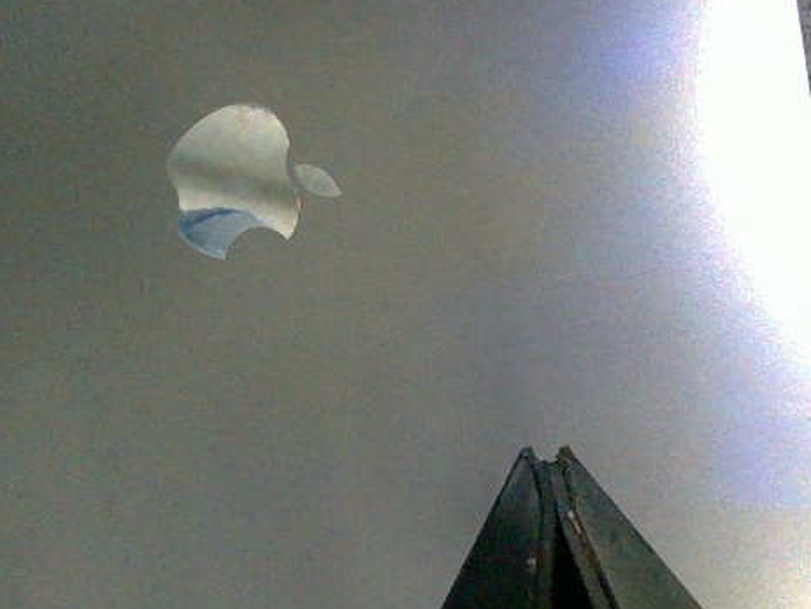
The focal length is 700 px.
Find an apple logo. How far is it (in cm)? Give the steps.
Location: (225, 167)
Endpoints: (218, 110), (243, 232)
Span in the image = sqrt((243 - 218)^2 + (232 - 110)^2) = 125 px
Physical span ≈ 2.7 cm
Distance = focal length * physical span / span in the image = 700 * 2.7 / 125 = 15.1 cm
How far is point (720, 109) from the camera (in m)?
0.118
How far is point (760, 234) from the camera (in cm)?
11.8
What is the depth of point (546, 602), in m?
0.070
